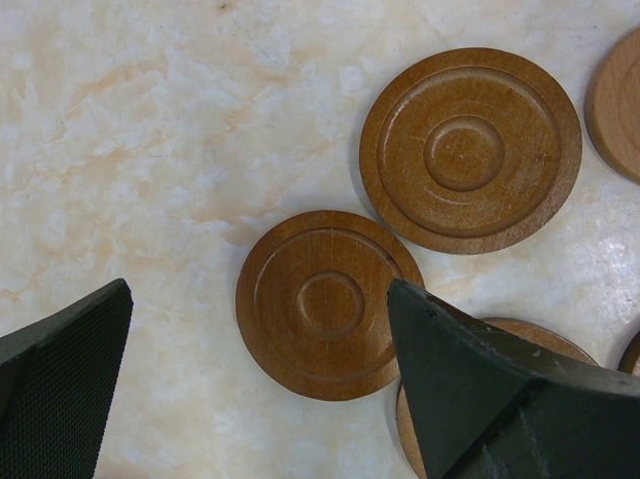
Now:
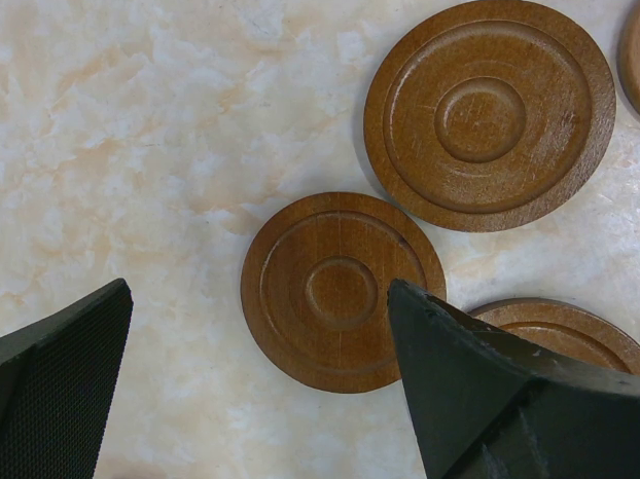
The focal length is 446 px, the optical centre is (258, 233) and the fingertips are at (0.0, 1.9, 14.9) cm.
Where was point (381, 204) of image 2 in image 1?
[371, 223]
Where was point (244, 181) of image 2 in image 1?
[245, 195]
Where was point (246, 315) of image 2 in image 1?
[239, 321]
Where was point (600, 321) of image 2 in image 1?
[565, 341]
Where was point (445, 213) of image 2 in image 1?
[429, 235]
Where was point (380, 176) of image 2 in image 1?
[372, 198]
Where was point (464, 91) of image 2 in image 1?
[451, 127]
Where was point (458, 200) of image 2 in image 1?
[442, 224]
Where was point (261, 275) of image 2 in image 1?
[256, 284]
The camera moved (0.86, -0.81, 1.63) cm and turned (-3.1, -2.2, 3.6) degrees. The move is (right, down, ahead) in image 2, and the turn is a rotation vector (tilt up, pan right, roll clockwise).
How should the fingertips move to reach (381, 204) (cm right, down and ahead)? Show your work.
Match in image 1: (371, 223)
Lens distortion: small
Without the rotation = (371, 223) rotated by (3.1, 2.2, -3.6) degrees = (388, 191)
Shift in y = 191 - 204 = -13 px
Pixels from centre = 191 - 233 = -42 px
Depth = (focal length * move down - pixels from centre * move ahead) / shift = (446 * (-0.81) - (-42) * 1.63) / (-13) = (-361.26 - (-68.46)) / (-13) = -292.8 / (-13) = 22.5 cm
Right of the camera = (x - centre x) * depth / focal length = (381 - 258) * 22.5 / 446 = 6.2 cm
Down from the camera = (y - centre y) * depth / focal length = (204 - 233) * 22.5 / 446 = -1.5 cm
Offset = (right, down, depth) - fingertips = (6.2, -1.5, 22.5) - (0.0, 1.9, 14.9) = (6.2, -3.4, 7.6) cm
Between the fingers? no
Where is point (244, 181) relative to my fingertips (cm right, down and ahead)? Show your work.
Match in image 1: (245, 195)
Lens distortion: small
Without the rotation = (245, 195) rotated by (3.1, 2.2, -3.6) degrees = (259, 171)
Shift in x = 259 - 244 = 15 px
Pixels from centre = 259 - 258 = 1 px
Depth = (focal length * move right - pixels from centre * move ahead) / shift = (446 * 0.86 - 1 * 1.63) / 15 = (383.56 - 1.63) / 15 = 381.93 / 15 = 25.5 cm
Right of the camera = (x - centre x) * depth / focal length = (244 - 258) * 25.5 / 446 = -0.8 cm
Down from the camera = (y - centre y) * depth / focal length = (181 - 233) * 25.5 / 446 = -3.0 cm
Offset = (right, down, depth) - fingertips = (-0.8, -3.0, 25.5) - (0.0, 1.9, 14.9) = (-0.8, -4.9, 10.6) cm
Between the fingers? no
